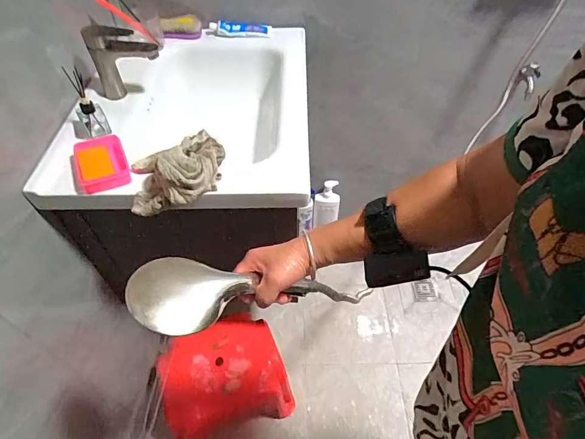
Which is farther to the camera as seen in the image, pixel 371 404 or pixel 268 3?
pixel 371 404

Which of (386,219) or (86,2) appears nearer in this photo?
(386,219)

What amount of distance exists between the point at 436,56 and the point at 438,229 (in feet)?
2.81

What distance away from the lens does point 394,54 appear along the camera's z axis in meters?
1.09

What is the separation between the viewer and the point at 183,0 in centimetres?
103.7

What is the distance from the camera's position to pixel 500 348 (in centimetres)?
24.5

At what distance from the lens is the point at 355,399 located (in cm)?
118.6

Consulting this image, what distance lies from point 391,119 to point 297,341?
79.3 cm

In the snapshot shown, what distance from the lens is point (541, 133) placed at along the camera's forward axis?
29.2 cm

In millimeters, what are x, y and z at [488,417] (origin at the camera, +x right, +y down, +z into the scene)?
(152, 153, 294)

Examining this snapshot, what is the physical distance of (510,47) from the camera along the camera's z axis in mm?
1084

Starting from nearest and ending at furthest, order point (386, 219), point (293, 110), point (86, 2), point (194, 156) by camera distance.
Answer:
point (386, 219) → point (194, 156) → point (86, 2) → point (293, 110)

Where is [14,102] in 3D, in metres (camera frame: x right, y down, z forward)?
(-0.441, -0.186, 0.610)

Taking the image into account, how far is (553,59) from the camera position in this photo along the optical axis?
1094 mm

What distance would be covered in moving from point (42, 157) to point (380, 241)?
62.6 cm

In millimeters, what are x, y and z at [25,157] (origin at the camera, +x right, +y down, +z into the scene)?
(-435, -102, 626)

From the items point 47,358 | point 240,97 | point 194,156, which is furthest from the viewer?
point 240,97

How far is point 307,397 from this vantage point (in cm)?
118.8

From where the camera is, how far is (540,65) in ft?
3.58

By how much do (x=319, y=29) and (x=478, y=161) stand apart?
0.77 meters

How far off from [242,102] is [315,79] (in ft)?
0.76

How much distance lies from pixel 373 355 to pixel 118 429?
814 millimetres

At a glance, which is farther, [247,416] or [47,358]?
[247,416]
